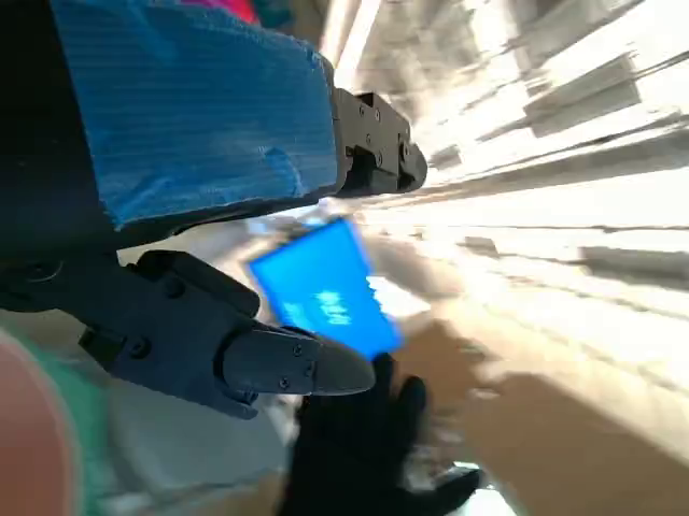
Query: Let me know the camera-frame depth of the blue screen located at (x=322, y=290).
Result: Looks like 1510 mm.
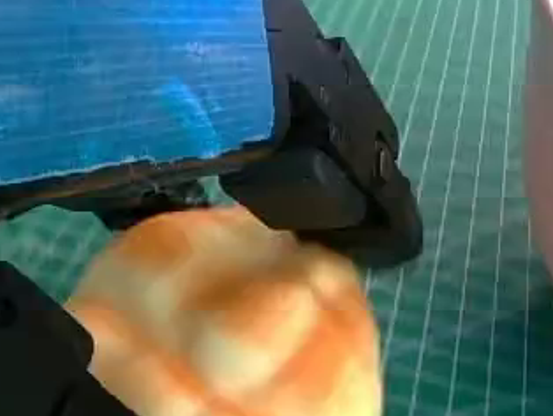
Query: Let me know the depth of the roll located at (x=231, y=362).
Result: Looks like 127 mm.
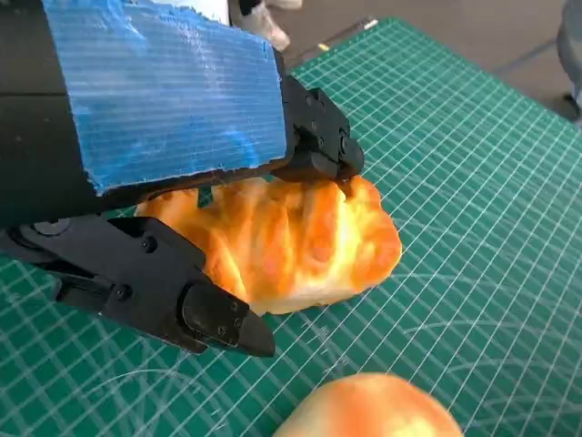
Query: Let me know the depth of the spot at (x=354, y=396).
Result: Looks like 111 mm.
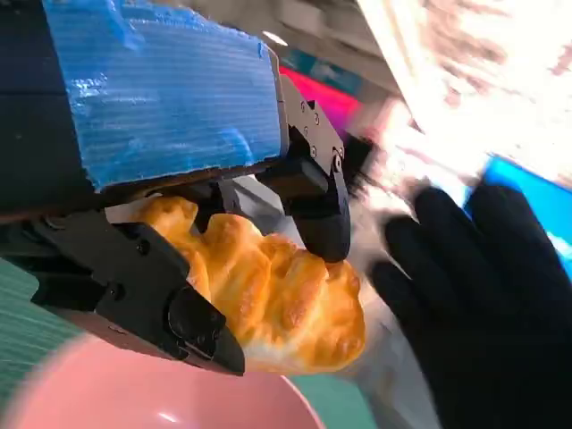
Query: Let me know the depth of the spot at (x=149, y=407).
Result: Looks like 270 mm.
